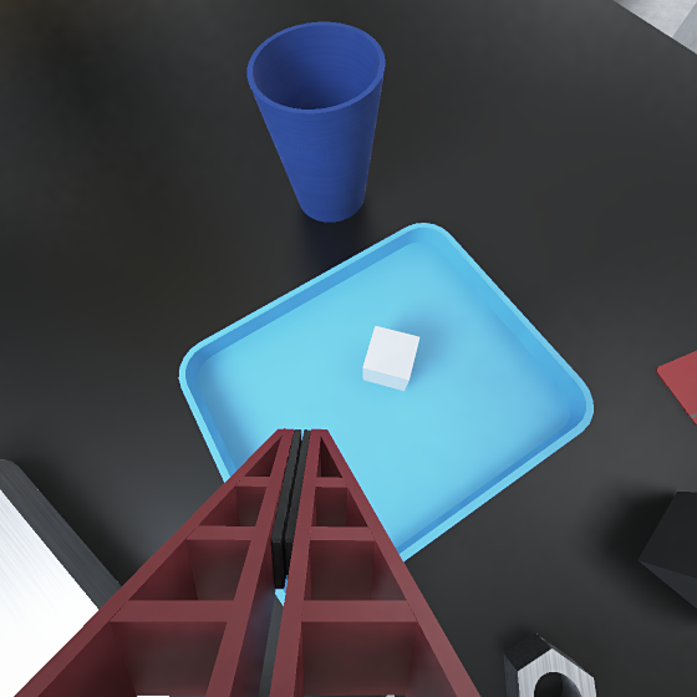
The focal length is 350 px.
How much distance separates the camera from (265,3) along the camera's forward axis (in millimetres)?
363

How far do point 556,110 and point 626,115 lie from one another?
0.180 ft

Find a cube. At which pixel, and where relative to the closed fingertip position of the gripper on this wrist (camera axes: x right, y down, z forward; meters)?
[390,357], offset (0.036, -0.024, 0.092)

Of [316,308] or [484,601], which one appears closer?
[484,601]

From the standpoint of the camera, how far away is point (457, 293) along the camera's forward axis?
23.3 cm

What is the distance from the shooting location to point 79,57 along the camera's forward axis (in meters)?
0.345

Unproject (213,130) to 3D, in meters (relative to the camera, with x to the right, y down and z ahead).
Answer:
(-0.117, -0.190, 0.301)

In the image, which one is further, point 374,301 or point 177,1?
point 177,1

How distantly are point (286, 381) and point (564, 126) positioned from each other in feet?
0.994

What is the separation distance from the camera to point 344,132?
0.186 m

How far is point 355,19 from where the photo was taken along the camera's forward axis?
34.6 cm

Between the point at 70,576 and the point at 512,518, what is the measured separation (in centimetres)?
22.5

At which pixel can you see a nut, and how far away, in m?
(540, 661), 0.153 m

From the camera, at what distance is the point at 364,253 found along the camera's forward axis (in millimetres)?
229

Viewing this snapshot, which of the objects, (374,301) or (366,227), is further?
(366,227)

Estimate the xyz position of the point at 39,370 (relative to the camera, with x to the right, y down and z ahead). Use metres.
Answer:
(-0.206, 0.014, 0.231)

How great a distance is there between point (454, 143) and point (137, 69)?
12.32 inches

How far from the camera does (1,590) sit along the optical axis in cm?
18.4

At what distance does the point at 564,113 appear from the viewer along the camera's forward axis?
0.289 meters

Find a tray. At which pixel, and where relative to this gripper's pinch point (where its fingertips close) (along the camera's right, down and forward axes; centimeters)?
(391,437), offset (3.8, 2.3, 10.3)

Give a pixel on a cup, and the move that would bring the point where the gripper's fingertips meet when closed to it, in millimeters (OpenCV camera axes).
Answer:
[321,136], offset (-1, -142, 86)
